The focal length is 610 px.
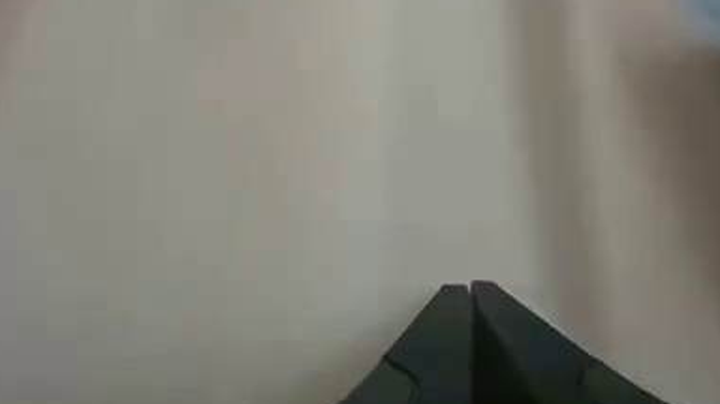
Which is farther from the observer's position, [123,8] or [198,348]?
[123,8]

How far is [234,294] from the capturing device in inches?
3.99

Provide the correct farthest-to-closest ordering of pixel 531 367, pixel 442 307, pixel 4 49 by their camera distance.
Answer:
pixel 4 49
pixel 442 307
pixel 531 367

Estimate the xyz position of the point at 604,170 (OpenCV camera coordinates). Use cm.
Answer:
(5.1, -0.7, 12.3)

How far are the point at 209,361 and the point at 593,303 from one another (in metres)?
0.068

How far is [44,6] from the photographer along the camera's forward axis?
118 mm

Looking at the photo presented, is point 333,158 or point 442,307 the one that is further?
point 333,158

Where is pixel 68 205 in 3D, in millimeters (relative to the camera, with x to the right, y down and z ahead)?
(-47, 1, 102)

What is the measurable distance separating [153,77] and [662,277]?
0.339ft

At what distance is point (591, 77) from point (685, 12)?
0.129 ft

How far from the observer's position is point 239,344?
0.099 metres

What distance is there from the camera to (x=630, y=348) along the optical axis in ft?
0.352

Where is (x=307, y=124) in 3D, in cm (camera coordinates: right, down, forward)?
(-1.0, -1.5, 11.9)

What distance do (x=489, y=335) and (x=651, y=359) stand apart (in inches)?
1.71

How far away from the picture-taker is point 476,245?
113 millimetres

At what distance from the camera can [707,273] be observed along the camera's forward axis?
116 millimetres

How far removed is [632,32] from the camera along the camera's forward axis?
0.466 feet

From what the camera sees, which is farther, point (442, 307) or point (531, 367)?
point (442, 307)

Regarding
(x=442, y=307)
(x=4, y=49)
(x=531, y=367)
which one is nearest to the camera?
(x=531, y=367)

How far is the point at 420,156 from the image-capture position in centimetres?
11.9

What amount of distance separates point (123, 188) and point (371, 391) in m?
0.060

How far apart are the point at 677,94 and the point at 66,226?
128 millimetres

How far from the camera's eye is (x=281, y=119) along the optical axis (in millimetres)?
119
